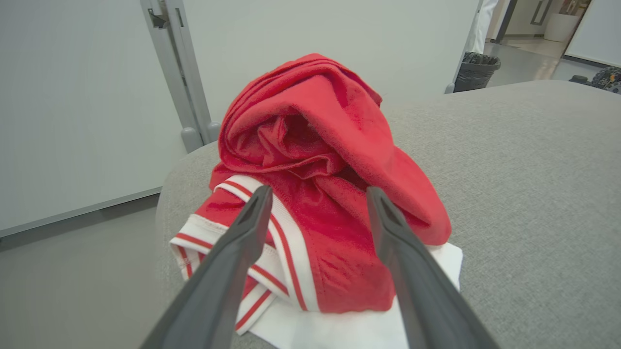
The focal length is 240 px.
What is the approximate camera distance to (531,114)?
15.29 inches

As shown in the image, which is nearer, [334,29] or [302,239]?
[302,239]

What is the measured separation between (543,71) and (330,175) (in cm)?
319.1

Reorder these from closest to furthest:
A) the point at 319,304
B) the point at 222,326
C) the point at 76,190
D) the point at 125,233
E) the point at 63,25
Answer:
the point at 222,326, the point at 319,304, the point at 63,25, the point at 76,190, the point at 125,233

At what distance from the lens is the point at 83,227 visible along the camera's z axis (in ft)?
2.26

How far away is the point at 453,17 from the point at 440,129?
0.72 meters

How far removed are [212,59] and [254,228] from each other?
62.5 centimetres

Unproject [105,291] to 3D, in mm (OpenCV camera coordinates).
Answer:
(-492, 239, 546)

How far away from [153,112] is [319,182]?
0.60 meters

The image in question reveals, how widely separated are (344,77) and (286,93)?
44mm

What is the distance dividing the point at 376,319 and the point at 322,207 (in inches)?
2.99

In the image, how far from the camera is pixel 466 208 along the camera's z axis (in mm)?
220

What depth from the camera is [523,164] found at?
0.901 ft

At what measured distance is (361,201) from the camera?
0.475 feet

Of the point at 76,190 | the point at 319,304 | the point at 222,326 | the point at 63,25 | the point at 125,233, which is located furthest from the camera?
the point at 125,233

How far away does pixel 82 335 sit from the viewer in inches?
18.55

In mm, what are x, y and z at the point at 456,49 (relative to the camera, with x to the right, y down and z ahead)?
(538, -529, 863)

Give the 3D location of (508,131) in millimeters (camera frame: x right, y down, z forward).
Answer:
(285, -87, 336)

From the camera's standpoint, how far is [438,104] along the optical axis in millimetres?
411

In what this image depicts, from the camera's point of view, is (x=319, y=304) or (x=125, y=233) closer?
(x=319, y=304)

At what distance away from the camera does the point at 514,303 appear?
0.508 feet

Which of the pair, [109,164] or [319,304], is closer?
[319,304]

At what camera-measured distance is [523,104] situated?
0.42m
